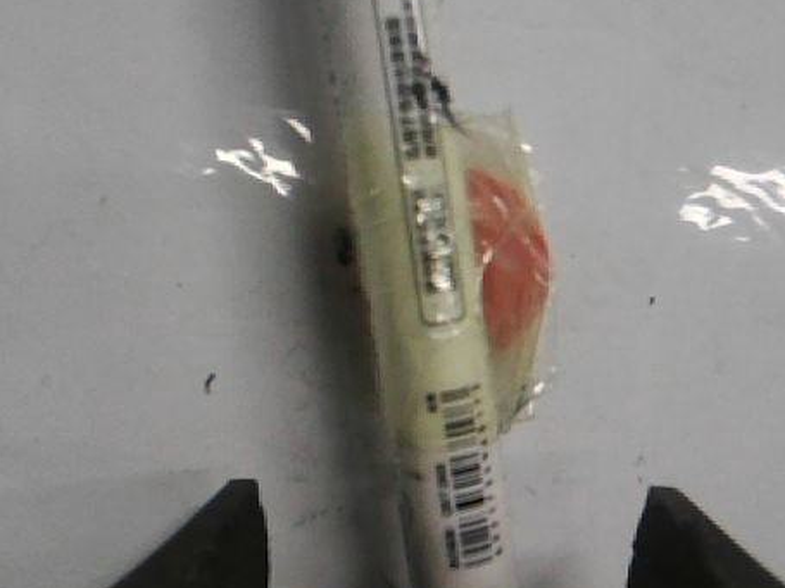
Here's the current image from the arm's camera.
(1) How far forward is the slim white cylindrical marker pen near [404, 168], measured from the fingertips along where the gripper points?
(a) 9.1 centimetres
(b) 2.1 centimetres
(c) 1.0 centimetres
(d) 4.4 centimetres
Solution: (c) 1.0 centimetres
(2) Before grasping the slim white cylindrical marker pen, what lateral and vertical alignment move is needed?
(a) 0.6 centimetres to the left; 5.0 centimetres up
(b) 0.6 centimetres to the left; 5.0 centimetres down
Solution: (a) 0.6 centimetres to the left; 5.0 centimetres up
